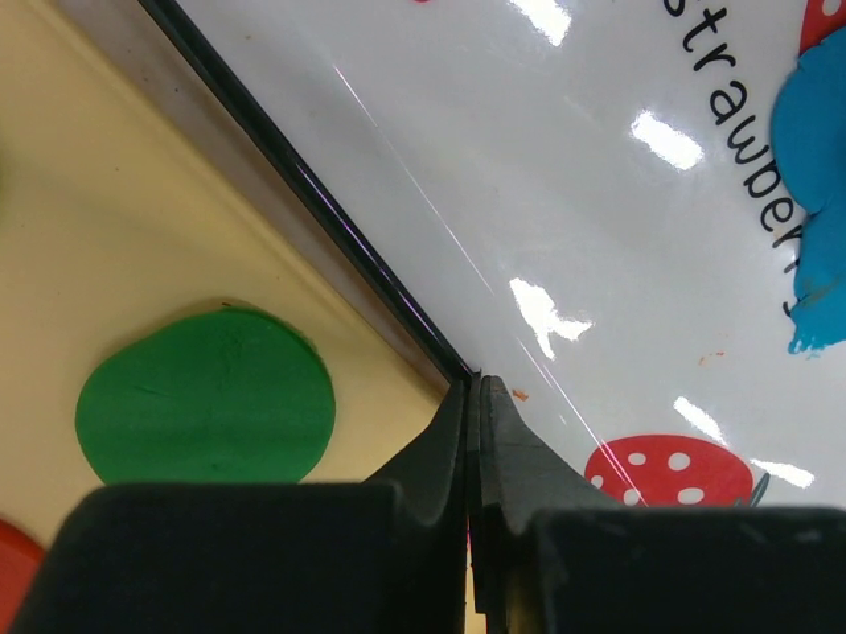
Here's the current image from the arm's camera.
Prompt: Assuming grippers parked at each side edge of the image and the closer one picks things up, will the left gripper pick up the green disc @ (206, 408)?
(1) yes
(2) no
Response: 1

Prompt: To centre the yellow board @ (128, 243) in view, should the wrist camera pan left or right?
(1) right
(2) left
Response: 2

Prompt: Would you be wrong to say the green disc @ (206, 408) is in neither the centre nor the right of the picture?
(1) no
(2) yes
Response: 1

